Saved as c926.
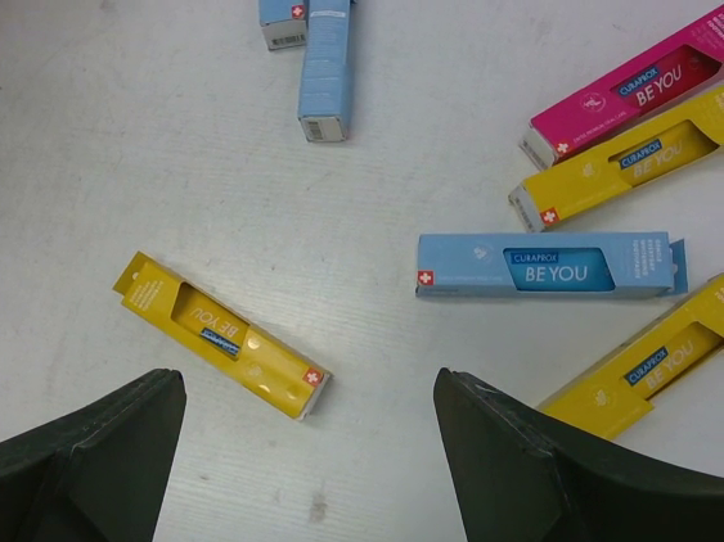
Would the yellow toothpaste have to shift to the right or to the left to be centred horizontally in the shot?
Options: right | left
left
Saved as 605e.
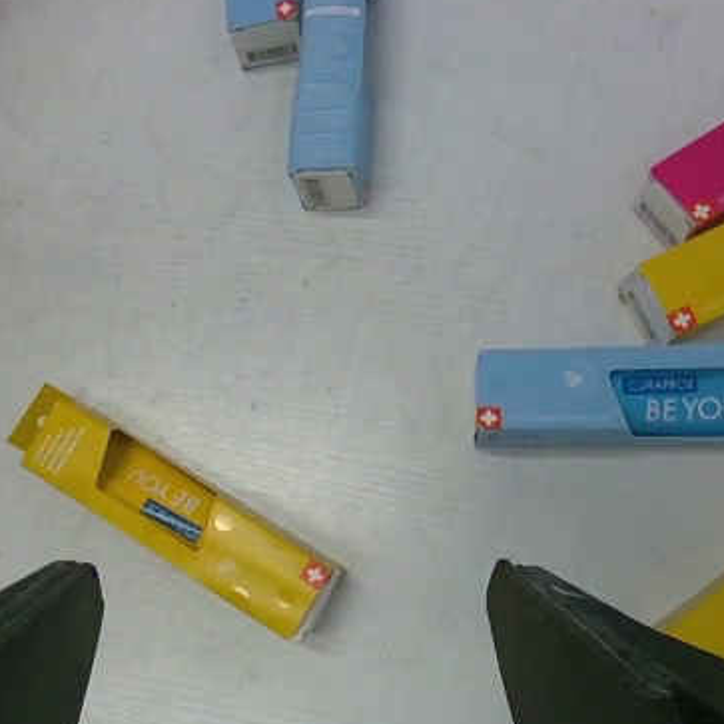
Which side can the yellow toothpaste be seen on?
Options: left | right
left
